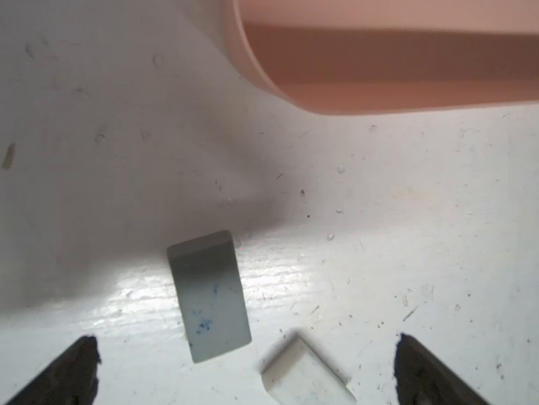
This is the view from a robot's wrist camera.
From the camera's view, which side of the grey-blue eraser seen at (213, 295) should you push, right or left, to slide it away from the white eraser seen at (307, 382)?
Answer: Right.
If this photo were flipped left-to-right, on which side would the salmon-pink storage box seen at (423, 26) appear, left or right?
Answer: Left.
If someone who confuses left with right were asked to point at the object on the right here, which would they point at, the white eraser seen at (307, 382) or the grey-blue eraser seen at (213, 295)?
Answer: The grey-blue eraser.
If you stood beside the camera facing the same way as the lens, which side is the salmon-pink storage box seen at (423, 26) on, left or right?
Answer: Right.
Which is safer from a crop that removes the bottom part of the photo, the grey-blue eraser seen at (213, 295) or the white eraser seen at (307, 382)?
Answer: The grey-blue eraser.
